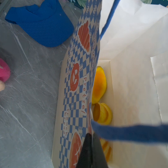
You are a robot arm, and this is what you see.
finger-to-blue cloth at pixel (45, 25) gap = 14.7 in.
